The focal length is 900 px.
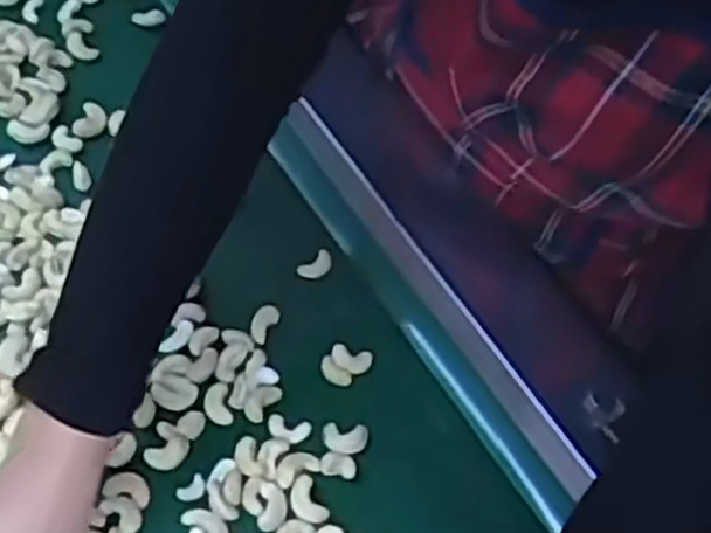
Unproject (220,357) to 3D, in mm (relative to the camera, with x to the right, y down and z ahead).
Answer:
(-77, 52, 512)

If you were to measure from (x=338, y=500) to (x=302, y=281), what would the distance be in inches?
5.52

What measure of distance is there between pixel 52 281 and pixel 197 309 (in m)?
0.087

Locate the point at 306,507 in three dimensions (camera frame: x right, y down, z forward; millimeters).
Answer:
(-26, 128, 476)

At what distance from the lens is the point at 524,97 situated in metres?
0.467

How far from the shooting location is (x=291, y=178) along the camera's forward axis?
560 mm

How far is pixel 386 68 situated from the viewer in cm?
62.7

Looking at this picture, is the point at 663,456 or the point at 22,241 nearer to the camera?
the point at 663,456

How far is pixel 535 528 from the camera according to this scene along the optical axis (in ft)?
1.589

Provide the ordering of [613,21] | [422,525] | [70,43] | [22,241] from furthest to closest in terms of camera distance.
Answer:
1. [70,43]
2. [22,241]
3. [422,525]
4. [613,21]

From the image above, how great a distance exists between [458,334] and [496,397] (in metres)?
0.044

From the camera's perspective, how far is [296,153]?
22.07 inches

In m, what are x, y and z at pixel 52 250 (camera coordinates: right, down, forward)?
(-0.182, -0.009, 0.533)

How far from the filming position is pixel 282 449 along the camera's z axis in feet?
1.618

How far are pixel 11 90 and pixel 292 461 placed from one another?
311 millimetres

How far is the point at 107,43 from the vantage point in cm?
62.1

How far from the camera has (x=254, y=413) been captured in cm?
50.4

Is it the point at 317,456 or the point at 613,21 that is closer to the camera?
the point at 613,21

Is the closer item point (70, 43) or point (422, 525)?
point (422, 525)

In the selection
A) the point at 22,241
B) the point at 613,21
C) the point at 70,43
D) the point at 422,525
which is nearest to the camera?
the point at 613,21

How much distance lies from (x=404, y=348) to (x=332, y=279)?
6.4 cm

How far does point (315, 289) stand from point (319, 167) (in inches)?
3.02

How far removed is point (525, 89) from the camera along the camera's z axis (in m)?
0.461
